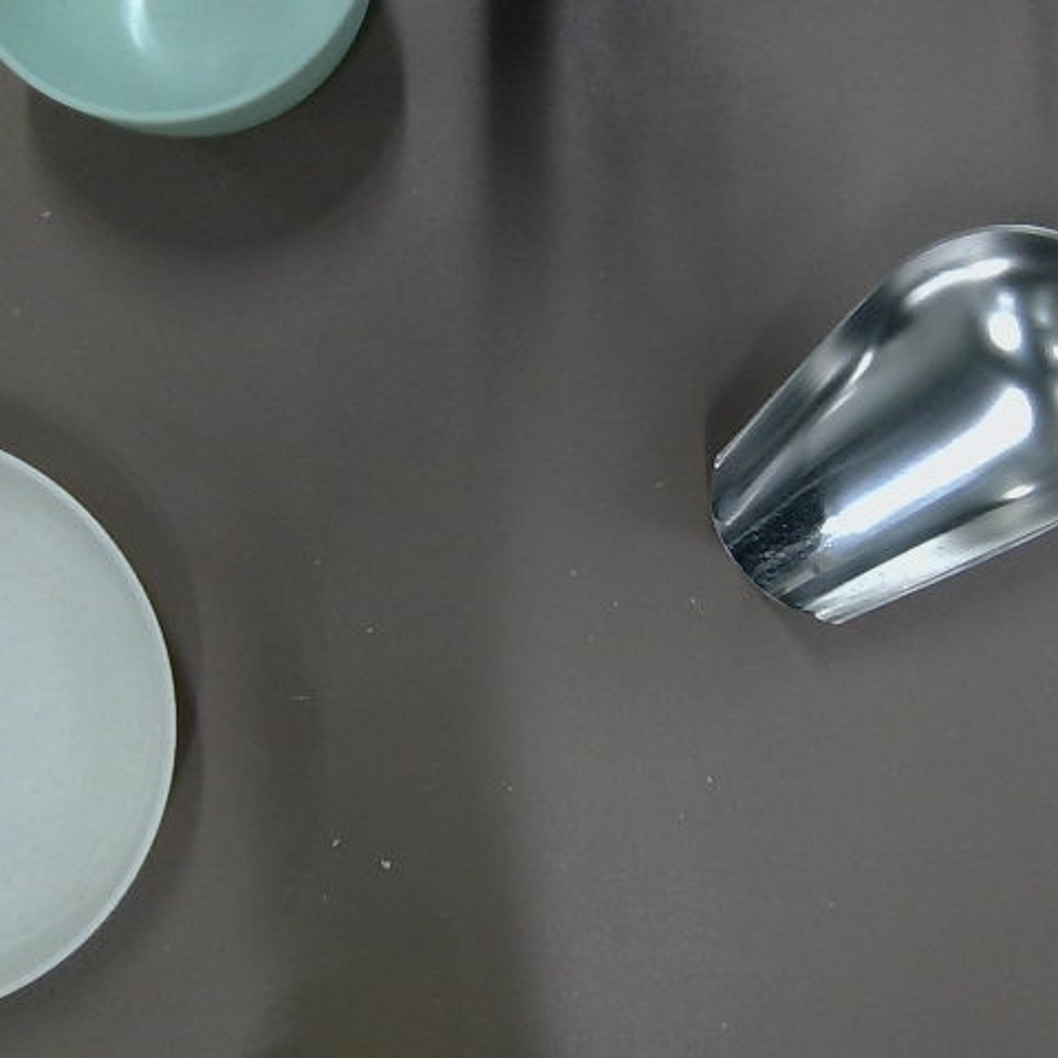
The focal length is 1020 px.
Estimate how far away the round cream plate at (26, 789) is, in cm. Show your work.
True size ≈ 17.6 cm
Opposite edges: (26, 463), (26, 986)
Apparent size = 986 - 463 = 523 px
Depth = focal length × true size / apparent size = 1020 × 17.6 / 523 = 34.3 cm
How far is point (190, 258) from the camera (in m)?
0.363
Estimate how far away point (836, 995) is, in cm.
35.8
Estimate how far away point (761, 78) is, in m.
0.360
